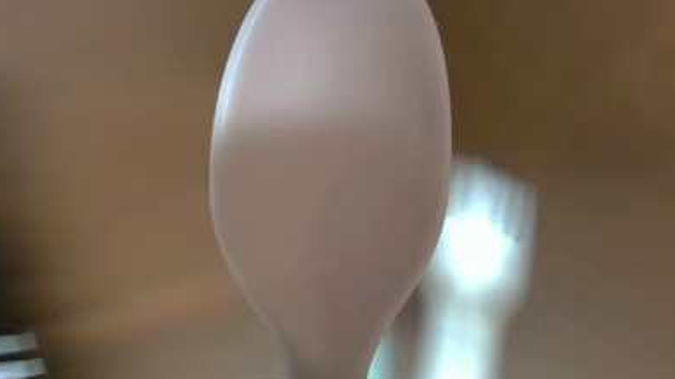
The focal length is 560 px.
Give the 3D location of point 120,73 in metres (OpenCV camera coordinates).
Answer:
(-0.103, -0.055, 0.265)

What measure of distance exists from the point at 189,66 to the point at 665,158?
205 mm

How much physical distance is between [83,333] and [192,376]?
0.06 m

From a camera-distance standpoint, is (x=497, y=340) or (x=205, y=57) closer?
(x=497, y=340)

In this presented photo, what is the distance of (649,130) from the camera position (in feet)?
0.74

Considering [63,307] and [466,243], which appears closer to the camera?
[466,243]

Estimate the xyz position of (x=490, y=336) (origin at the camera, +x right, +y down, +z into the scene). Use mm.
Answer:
(62, 60, 227)

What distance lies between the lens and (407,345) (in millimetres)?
232

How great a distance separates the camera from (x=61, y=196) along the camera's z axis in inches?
10.39

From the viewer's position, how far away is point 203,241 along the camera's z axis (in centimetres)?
25.0

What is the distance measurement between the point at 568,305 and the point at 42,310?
0.774 ft

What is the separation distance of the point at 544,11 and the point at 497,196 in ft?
0.26

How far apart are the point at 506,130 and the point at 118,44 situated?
7.15 inches

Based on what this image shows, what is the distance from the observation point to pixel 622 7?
0.23 meters

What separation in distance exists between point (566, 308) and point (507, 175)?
58 millimetres

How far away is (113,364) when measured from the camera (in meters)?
0.25

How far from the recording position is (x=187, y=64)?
26.0cm

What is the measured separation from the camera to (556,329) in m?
0.22

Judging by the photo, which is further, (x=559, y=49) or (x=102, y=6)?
(x=102, y=6)

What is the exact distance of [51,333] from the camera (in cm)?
25.8

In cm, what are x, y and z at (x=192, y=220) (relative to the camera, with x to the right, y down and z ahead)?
(-6.5, 1.4, 25.2)
